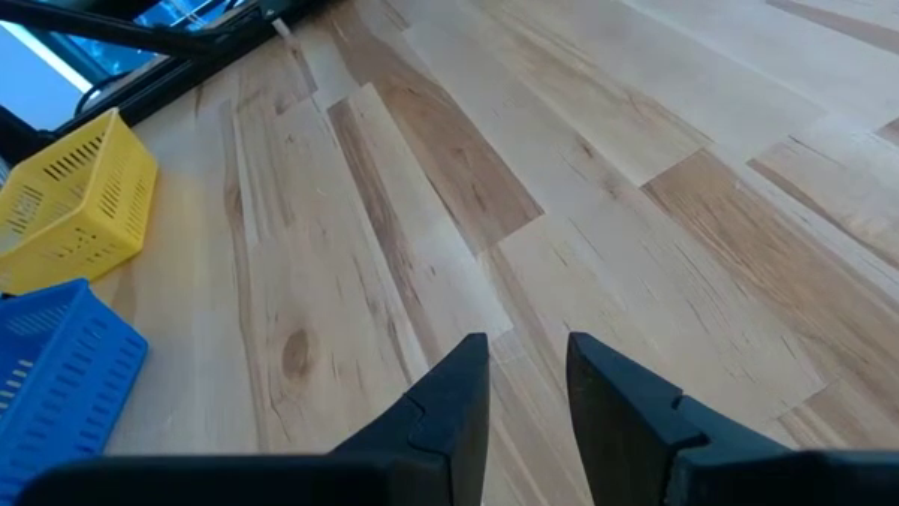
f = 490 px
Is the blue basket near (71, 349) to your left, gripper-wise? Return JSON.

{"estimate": true}

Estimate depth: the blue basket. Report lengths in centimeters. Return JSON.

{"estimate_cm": 26.1}

